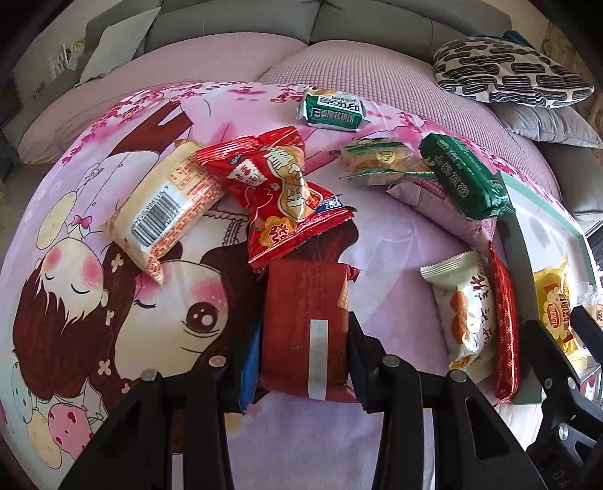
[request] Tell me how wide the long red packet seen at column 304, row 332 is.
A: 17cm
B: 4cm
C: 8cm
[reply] B
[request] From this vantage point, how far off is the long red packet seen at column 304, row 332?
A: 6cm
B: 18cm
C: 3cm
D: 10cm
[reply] D
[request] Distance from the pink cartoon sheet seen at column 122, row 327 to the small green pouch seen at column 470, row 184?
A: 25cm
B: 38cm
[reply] A
